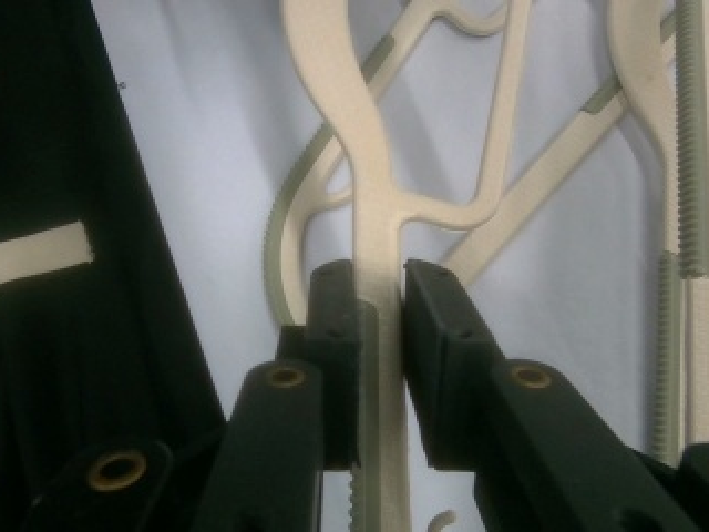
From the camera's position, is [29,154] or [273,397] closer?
[273,397]

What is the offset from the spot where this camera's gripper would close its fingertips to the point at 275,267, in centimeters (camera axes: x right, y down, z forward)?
(-3.1, -0.6, 5.2)

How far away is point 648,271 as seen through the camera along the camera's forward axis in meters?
0.168

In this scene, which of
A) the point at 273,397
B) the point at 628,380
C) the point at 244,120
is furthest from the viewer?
the point at 244,120

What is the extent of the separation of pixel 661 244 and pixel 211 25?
0.187 metres

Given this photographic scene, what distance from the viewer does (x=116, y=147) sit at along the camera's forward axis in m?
0.188

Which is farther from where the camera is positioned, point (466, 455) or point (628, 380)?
point (628, 380)

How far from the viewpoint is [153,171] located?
17.4 centimetres

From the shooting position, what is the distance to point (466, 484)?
0.494 feet

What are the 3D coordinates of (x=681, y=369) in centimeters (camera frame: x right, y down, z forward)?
(10.1, 3.2, 15.3)

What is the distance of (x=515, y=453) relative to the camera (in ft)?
0.199

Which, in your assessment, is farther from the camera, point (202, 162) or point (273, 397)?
point (202, 162)

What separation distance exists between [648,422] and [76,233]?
0.253 m

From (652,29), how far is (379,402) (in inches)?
7.42

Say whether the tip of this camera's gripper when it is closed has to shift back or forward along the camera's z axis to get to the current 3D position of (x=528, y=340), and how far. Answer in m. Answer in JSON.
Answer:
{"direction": "forward", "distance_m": 0.049}

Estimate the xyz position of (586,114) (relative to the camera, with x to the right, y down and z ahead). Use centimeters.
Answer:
(8.5, -5.6, 18.0)

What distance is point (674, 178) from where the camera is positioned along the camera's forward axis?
0.576 ft

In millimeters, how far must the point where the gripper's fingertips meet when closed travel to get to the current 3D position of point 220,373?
73

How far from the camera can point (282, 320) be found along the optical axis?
16.0 centimetres

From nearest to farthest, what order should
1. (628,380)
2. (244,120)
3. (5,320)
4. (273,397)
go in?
(273,397) → (628,380) → (244,120) → (5,320)

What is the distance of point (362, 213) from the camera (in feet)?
0.325

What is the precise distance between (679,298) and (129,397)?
0.760 ft

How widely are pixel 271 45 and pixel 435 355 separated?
156 millimetres

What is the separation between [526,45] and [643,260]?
3.60 inches

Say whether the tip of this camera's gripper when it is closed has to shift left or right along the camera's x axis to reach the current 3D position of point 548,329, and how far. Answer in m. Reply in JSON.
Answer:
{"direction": "right", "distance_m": 0.060}

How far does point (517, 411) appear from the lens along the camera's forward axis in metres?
0.063

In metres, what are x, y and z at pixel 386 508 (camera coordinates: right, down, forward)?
(0.005, 0.042, 0.084)
